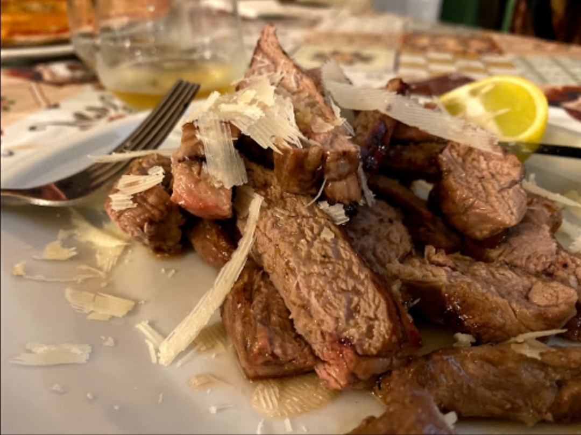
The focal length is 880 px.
Is the breadth of the sliced grilled steak at (x=328, y=287) smaller than 2.5 inches?
Yep
What is the length of the small cheese flake at (x=212, y=294) at its widest or tallest, whichever is longer? (Unit: inches) No need to be exact.
3
What's the end-to-end length of the grated cheese crumb at (x=52, y=354)? (Unit: inches) No need to be exact.
1
How far is the sliced grilled steak at (x=328, y=287) from where the picture was taken? (Unit: inches) No need to be exact.
11
I need to know which of the lemon wedge and the small cheese flake at (x=212, y=294) is farther from the camera.
lemon wedge
